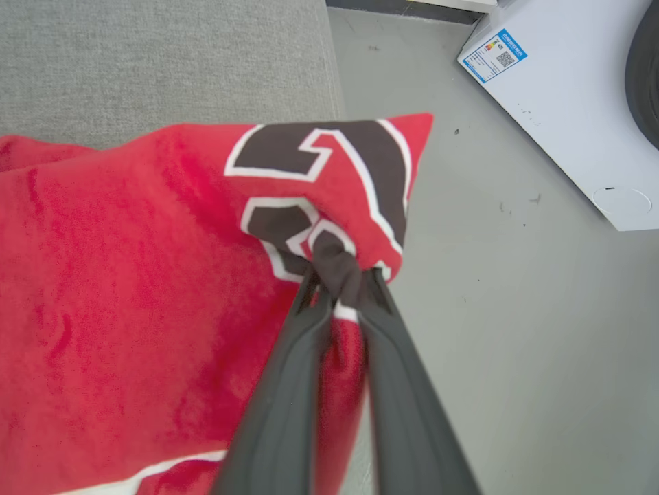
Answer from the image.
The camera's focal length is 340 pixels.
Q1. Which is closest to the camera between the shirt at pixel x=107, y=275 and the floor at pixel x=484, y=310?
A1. the shirt

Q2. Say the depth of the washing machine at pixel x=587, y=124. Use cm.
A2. 59.8 cm

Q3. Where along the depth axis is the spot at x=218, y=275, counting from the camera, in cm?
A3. 15.2 cm

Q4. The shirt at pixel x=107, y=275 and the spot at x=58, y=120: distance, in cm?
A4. 7.6 cm

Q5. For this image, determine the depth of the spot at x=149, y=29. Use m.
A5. 0.171 m

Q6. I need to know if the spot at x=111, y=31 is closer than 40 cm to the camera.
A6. yes

